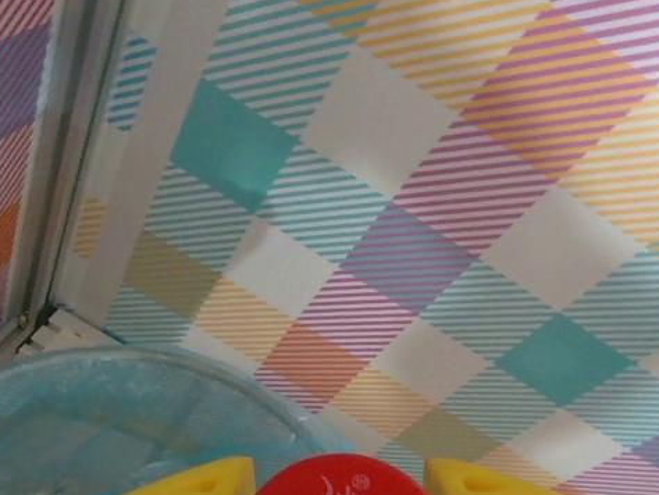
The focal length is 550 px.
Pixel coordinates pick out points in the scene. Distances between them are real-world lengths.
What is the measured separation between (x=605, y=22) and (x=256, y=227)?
30.6 centimetres

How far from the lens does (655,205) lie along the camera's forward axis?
1.274ft

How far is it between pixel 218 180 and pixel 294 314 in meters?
0.155

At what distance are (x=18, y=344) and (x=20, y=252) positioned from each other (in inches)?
4.72

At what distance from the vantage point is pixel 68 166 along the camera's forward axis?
0.482 m

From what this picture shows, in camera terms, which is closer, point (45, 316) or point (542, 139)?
point (542, 139)

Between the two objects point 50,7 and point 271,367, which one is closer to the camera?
point 50,7

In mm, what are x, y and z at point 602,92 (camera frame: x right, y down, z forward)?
(177, -100, 357)

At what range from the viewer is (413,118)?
15.76 inches

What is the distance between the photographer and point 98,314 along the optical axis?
62.3 centimetres

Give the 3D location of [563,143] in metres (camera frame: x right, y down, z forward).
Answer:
(0.163, -0.072, 0.382)

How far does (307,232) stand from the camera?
1.584 ft

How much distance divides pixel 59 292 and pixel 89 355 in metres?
0.364

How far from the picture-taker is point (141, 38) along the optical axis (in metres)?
0.421

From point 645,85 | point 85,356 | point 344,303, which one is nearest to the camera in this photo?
point 85,356

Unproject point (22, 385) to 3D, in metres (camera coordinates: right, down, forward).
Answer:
(-0.162, 0.073, 0.284)

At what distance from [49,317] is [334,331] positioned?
334 millimetres

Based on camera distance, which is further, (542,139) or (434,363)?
(434,363)

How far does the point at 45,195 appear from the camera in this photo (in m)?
0.500

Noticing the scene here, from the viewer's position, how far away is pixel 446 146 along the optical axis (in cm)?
40.5

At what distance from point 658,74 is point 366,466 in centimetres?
35.7

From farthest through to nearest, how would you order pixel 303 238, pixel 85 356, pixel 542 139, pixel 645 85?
pixel 303 238
pixel 542 139
pixel 645 85
pixel 85 356

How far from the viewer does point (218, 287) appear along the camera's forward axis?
0.550 m
